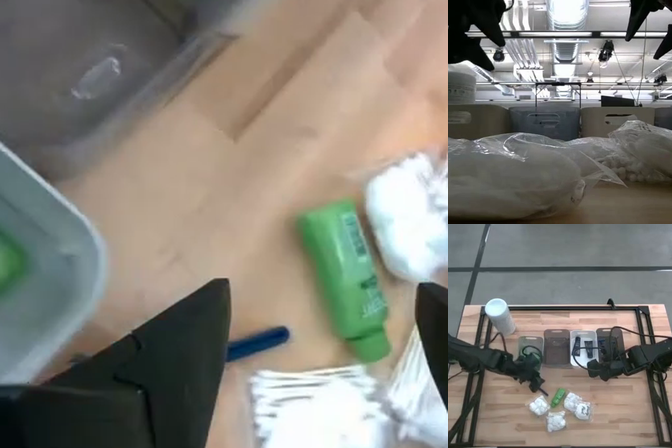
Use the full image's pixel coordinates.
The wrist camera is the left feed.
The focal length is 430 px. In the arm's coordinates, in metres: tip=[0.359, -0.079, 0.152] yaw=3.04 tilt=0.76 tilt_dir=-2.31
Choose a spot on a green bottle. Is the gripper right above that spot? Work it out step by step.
Green bottle: pixel (347, 283)
Where the gripper would land: (175, 314)
Error right in the picture ≈ 0.091 m
Error up in the picture ≈ 0.018 m
Picture right, in the arm's axes = (cos(yaw), sin(yaw)) = (cos(3.04), sin(3.04)) = (-0.995, 0.101)
Picture up, in the arm's axes = (-sin(yaw), cos(yaw)) = (-0.101, -0.995)
Move = error right × picture right + error up × picture up = 0.091 × (-0.995, 0.101) + 0.018 × (-0.101, -0.995) = (-0.092, -0.009) m
Goal = tip + move = (0.359, -0.079) + (-0.092, -0.009) = (0.267, -0.088) m
Distance to move = √((-0.092)² + (-0.009)²) = 0.092 m
Lined up (within 0.02 m)? 0.092 ≥ 0.02, so no
